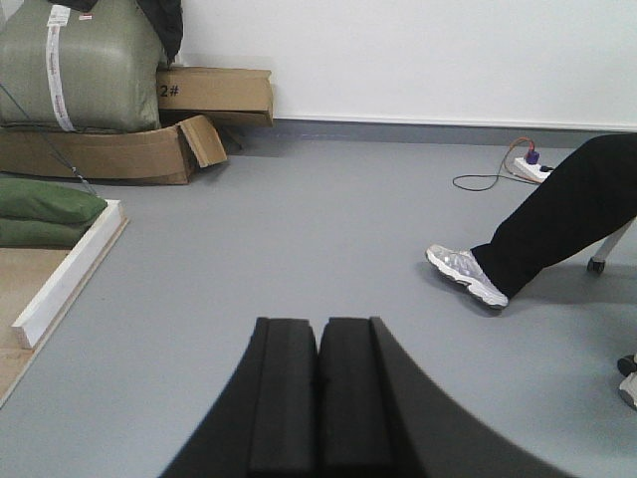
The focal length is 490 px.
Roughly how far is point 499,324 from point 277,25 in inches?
64.40

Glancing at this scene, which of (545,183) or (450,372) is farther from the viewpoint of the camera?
(545,183)

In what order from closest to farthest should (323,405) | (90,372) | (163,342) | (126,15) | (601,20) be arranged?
(323,405)
(90,372)
(163,342)
(126,15)
(601,20)

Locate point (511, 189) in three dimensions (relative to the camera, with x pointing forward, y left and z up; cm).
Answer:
(214.3, -83.1, 14.4)

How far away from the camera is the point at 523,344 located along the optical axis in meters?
1.36

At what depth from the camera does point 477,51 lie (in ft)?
7.55

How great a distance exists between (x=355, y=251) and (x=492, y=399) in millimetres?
674

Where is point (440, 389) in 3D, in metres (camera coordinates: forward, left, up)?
(0.101, -0.025, -0.034)

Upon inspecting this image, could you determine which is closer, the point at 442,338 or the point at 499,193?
the point at 442,338

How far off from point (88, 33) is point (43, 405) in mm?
1380

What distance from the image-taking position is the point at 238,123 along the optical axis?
231.2 cm

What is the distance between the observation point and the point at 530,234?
55.35 inches

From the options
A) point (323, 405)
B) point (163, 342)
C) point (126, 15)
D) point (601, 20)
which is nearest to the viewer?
point (323, 405)

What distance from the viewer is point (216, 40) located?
233.7cm

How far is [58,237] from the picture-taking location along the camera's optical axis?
1.63 m

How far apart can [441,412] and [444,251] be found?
5.001ft

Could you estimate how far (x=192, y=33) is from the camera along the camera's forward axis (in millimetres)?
2325

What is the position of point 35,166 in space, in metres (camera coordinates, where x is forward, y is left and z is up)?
(2.075, 1.176, 0.235)

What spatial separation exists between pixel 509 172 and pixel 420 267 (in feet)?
3.01

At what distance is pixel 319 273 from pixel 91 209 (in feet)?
2.58

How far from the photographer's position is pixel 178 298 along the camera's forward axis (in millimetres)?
1484

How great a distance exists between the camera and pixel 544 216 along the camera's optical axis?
138.0 centimetres

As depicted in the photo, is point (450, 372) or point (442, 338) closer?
point (450, 372)
